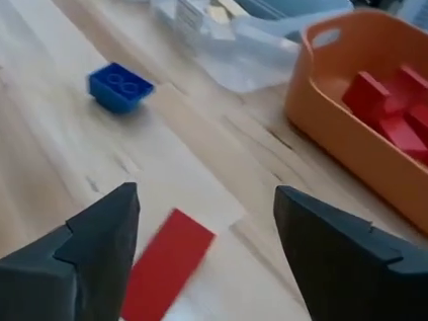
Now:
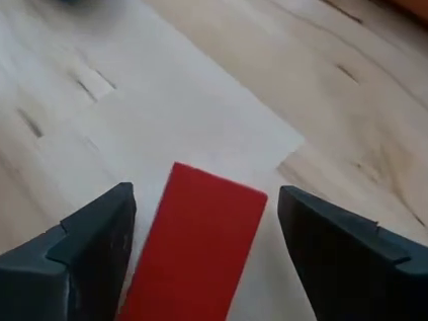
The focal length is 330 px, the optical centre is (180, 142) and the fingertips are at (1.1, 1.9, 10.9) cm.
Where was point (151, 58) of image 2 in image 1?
[164, 155]
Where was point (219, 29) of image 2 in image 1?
[206, 143]
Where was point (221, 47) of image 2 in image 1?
[206, 153]
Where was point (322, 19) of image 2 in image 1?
[269, 144]
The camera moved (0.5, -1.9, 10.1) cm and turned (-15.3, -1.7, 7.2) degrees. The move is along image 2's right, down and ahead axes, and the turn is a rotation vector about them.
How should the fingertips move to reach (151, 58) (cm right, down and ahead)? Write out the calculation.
In image 1: (164, 155)
Lens distortion: small, but there's too little parallax to triangulate reliably
Depth ≈ 15.4 cm
Right of the camera = (x − centre x) × depth ÷ focal length = (151 − 180) × 15.4 ÷ 330 = -1.4 cm
Down from the camera = (y − centre y) × depth ÷ focal length = (58 − 142) × 15.4 ÷ 330 = -3.9 cm
From the fingertips = (right, down, depth) − fingertips = (-1.4, -3.9, 15.4) − (1.1, 1.9, 10.9) = (-2.5, -5.8, 4.5) cm
If I closed now, would that point be between the fingertips? no
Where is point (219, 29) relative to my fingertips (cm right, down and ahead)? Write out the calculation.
In image 1: (206, 143)
Lens distortion: small
Corrected for the turn = (206, 143) rotated by (15.3, 1.7, -7.2) degrees = (211, 49)
Parallax in y = 49 − 29 = 20 px
Pixels from centre = 49 − 142 = -93 px
Depth = (focal length × move down − pixels from centre × move ahead) ÷ parallax = (330 × (-1.9) − (-93) × 10.1) ÷ 20 = (-627 − (-939.3)) ÷ 20 = 312.3 ÷ 20 = 15.6 cm
Right of the camera = (x − centre x) × depth ÷ focal length = (219 − 180) × 15.6 ÷ 330 = 1.8 cm
Down from the camera = (y − centre y) × depth ÷ focal length = (29 − 142) × 15.6 ÷ 330 = -5.3 cm
From the fingertips = (right, down, depth) − fingertips = (1.8, -5.3, 15.6) − (1.1, 1.9, 10.9) = (0.7, -7.2, 4.7) cm
If I closed now, would that point be between the fingertips? no
